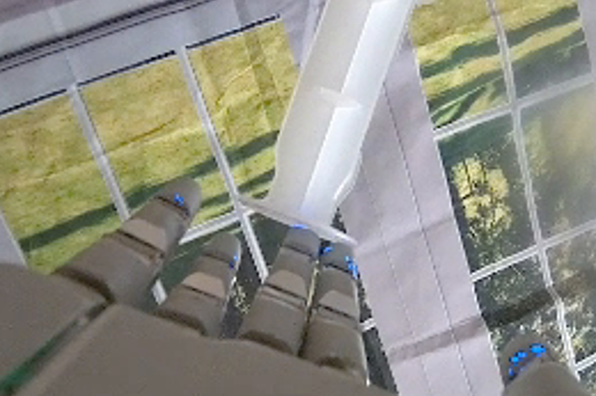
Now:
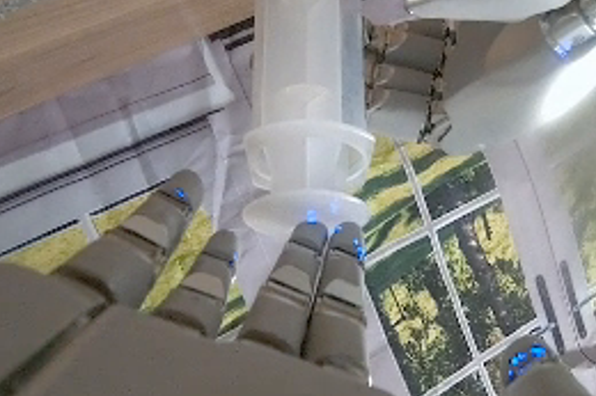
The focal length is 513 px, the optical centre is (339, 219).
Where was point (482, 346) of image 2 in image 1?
[547, 233]
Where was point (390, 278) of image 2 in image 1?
[465, 151]
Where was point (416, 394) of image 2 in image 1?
[473, 267]
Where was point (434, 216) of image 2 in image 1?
[520, 94]
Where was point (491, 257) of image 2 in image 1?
[573, 145]
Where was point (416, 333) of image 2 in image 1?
[482, 209]
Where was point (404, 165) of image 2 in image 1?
[497, 36]
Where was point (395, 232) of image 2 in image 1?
[477, 105]
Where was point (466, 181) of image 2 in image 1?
[560, 62]
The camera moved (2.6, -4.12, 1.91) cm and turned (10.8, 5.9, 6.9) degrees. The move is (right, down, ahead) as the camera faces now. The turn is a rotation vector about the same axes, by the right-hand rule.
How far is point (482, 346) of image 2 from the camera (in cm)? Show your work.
Match in image 1: (547, 233)
Lens distortion: small, but non-square pixels can throw off triangulation
Estimated depth ≈ 74.2 cm
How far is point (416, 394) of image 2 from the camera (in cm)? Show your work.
Match in image 1: (473, 267)
Lens distortion: small, but non-square pixels can throw off triangulation
Estimated depth ≈ 70.7 cm
